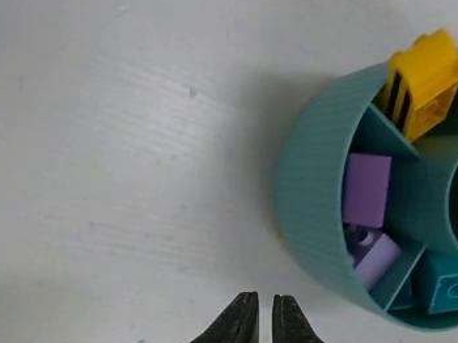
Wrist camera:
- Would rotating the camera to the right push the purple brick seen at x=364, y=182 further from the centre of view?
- no
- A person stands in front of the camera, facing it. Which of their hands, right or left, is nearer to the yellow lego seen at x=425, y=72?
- left
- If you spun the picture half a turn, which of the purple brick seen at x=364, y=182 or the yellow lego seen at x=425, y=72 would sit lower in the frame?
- the yellow lego
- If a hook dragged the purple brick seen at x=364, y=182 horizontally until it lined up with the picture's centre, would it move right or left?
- left
